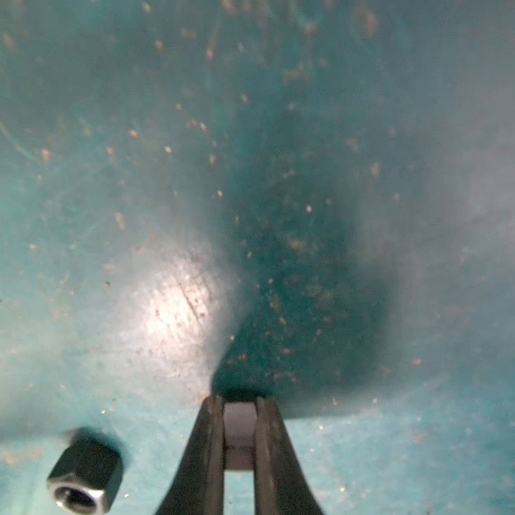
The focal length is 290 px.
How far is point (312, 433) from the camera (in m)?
0.098
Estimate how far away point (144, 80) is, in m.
0.065
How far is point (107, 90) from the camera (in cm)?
6.7
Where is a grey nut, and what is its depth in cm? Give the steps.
Pixel: (88, 471)
Edges: (56, 464), (116, 493)
Size in the image = √((116 - 56)² + (493 - 464)²) = 67 px
True size ≈ 2.5 cm
Depth = focal length · true size / size in the image = 290 · 2.5 / 67 = 10.8 cm
